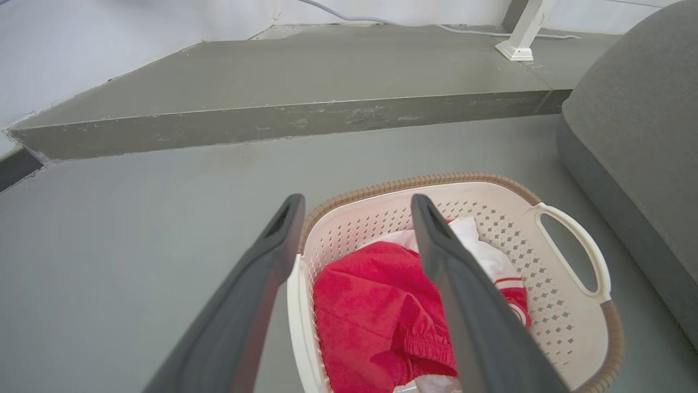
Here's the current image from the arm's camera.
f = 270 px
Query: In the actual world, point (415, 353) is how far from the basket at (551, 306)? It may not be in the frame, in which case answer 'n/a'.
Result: Roughly 17.1 centimeters
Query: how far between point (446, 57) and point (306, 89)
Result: Roughly 35.7 centimeters
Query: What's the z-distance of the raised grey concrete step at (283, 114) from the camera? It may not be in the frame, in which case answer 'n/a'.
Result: Roughly 48.0 centimeters
